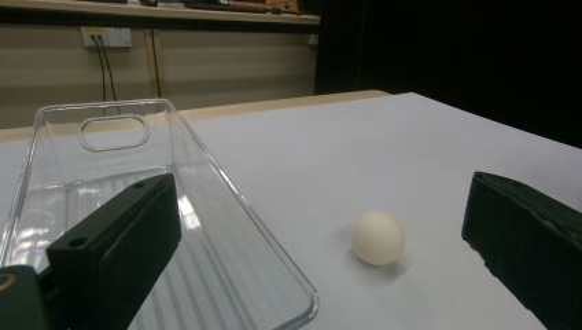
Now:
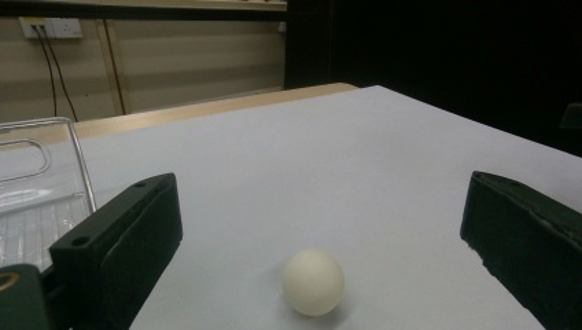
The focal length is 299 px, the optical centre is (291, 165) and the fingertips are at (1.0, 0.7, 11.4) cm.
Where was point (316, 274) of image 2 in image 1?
[383, 228]
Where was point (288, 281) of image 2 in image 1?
[359, 234]
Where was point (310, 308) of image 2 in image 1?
[376, 258]
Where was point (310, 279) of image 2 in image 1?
[379, 232]
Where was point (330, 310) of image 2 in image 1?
[392, 260]
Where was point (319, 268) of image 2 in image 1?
[385, 224]
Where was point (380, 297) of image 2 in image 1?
[433, 259]
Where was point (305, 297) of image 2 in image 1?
[372, 247]
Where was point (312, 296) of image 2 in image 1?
[380, 245]
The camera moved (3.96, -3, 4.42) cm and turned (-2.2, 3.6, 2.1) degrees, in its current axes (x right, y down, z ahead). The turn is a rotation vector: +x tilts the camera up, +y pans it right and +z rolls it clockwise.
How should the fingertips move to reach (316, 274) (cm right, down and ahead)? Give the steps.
In image 1: (383, 228)
Lens distortion: small
Without the rotation = (383, 228) rotated by (2.2, -3.6, -2.1) degrees = (364, 212)
Parallax in y = 212 - 274 = -62 px
Pixels from centre = 212 - 165 = 47 px
Depth = (focal length * move down - pixels from centre * move ahead) / parallax = (299 * (-3) - 47 * 4.42) / (-62) = (-897 - 207.74) / (-62) = -1104.74 / (-62) = 17.8 cm
Right of the camera = (x - centre x) * depth / focal length = (316 - 291) * 17.8 / 299 = 1.5 cm
Down from the camera = (y - centre y) * depth / focal length = (274 - 165) * 17.8 / 299 = 6.5 cm
From the fingertips = (right, down, depth) - fingertips = (1.5, 6.5, 17.8) - (1.0, 0.7, 11.4) = (0.5, 5.8, 6.4) cm
Between the fingers? no
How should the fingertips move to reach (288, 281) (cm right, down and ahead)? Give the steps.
In image 1: (359, 234)
Lens distortion: small
Without the rotation = (359, 234) rotated by (2.2, -3.6, -2.1) degrees = (341, 219)
Parallax in y = 219 - 281 = -62 px
Pixels from centre = 219 - 165 = 54 px
Depth = (focal length * move down - pixels from centre * move ahead) / parallax = (299 * (-3) - 54 * 4.42) / (-62) = (-897 - 238.68) / (-62) = -1135.68 / (-62) = 18.3 cm
Right of the camera = (x - centre x) * depth / focal length = (288 - 291) * 18.3 / 299 = -0.2 cm
Down from the camera = (y - centre y) * depth / focal length = (281 - 165) * 18.3 / 299 = 7.1 cm
From the fingertips = (right, down, depth) - fingertips = (-0.2, 7.1, 18.3) - (1.0, 0.7, 11.4) = (-1.2, 6.4, 6.9) cm
Between the fingers? no
